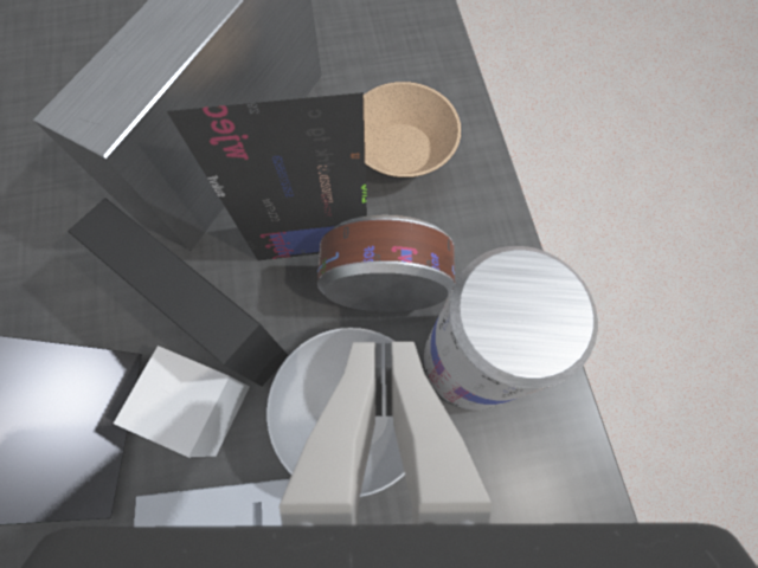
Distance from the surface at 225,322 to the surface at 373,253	8 centimeters
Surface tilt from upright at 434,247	52°
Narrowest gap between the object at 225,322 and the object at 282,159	4 centimeters
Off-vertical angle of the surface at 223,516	90°
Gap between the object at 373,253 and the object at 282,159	1 centimeter
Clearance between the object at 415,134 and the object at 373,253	6 centimeters
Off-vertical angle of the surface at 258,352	0°
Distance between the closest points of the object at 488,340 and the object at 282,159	8 centimeters
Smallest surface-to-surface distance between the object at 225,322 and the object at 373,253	4 centimeters
